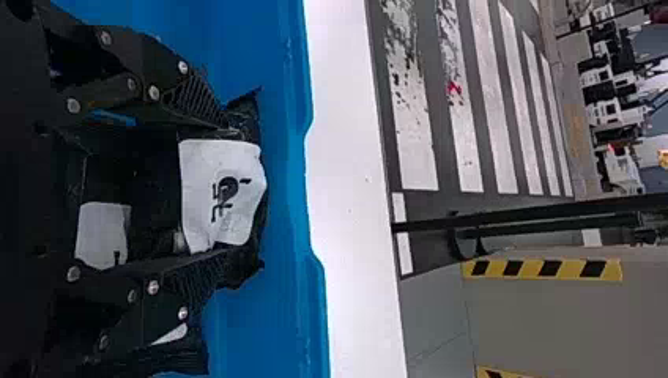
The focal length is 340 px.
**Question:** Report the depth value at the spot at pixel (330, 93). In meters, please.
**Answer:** 0.358 m.

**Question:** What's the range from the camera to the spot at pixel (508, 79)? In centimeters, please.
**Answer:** 361.2 cm.

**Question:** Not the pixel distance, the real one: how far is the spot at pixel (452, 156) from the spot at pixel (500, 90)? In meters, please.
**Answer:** 1.519 m.

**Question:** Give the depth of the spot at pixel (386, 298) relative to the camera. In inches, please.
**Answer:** 14.6 in.

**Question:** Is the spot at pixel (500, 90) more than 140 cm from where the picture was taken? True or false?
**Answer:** True.

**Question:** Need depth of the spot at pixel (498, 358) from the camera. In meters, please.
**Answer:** 1.956 m.

